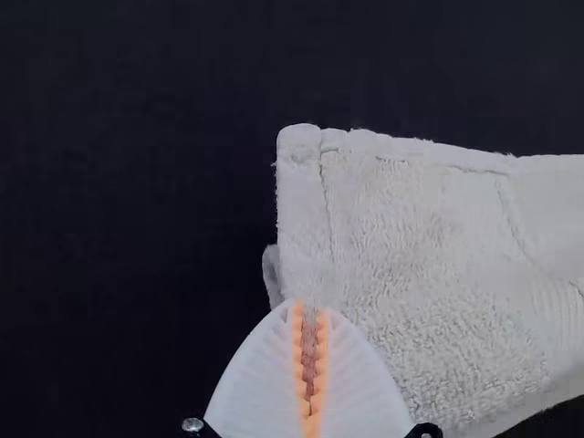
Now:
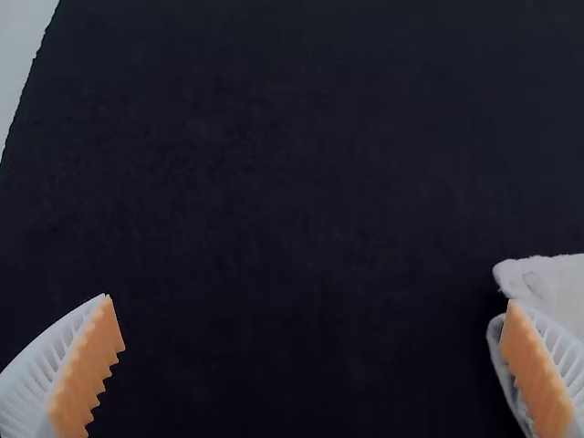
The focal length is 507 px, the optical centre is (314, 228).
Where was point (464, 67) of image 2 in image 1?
out of view
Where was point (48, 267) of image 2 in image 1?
out of view
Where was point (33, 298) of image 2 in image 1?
out of view
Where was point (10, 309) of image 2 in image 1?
out of view
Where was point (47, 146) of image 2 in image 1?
out of view
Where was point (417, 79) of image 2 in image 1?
out of view
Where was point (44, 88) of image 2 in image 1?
out of view
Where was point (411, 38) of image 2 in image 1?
out of view
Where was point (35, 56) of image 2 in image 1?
out of view
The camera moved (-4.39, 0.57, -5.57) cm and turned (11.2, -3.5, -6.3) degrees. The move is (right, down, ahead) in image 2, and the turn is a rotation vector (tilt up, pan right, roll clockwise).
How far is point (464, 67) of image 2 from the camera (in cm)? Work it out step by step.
Same point in image 1: out of view, so can't triangulate
Depth by eye ≈ 32.0 cm
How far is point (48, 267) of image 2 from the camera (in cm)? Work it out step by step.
Same point in image 1: out of view, so can't triangulate
Depth by eye ≈ 21.3 cm
